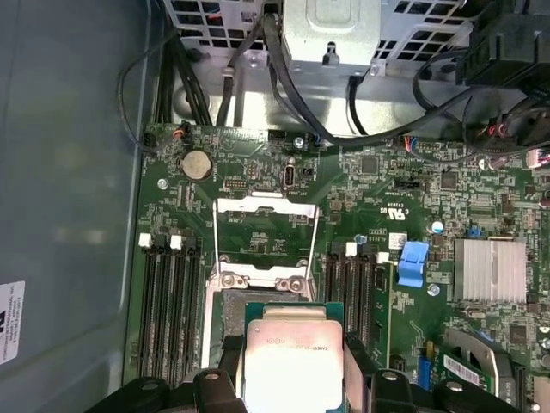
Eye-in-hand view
Input: The blue connector seen at (x=412, y=262) and the point seen at (x=265, y=205): distance?
Output: 110mm.
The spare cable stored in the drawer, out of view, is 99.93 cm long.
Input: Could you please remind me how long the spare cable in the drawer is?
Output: It is 99.93 cm long.
Input: What's the camera depth reading for the finned heatsink seen at (x=490, y=271)?
Output: 229mm.
Input: From where this photo was taken, how far away is point (x=150, y=174)?
Output: 242mm.
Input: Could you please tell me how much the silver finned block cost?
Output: I'm sorry, but I can't tell its price from a photo.
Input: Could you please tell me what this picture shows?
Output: It shows a gripper holding a square metal-topped chip over a green circuit board inside a metal case.
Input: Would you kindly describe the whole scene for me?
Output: A green circuit board full of small components sits inside a grey metal case, with black cables running along the top. Dark slots stand on either side of a metal frame in the middle, and a silver finned block is on the right. At the bottom, black gripper fingers hold a square chip with a shiny metal top.
